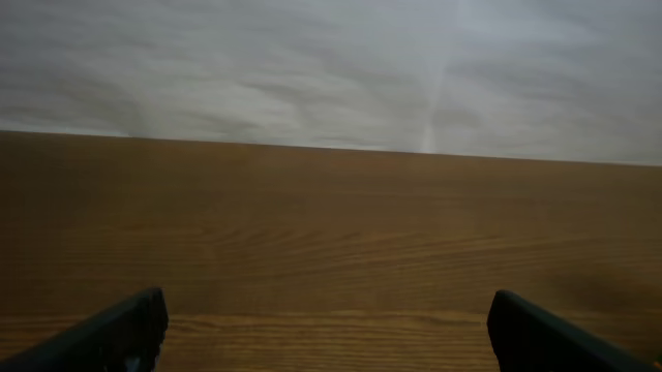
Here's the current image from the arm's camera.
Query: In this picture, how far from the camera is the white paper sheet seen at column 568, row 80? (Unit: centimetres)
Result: 62.0
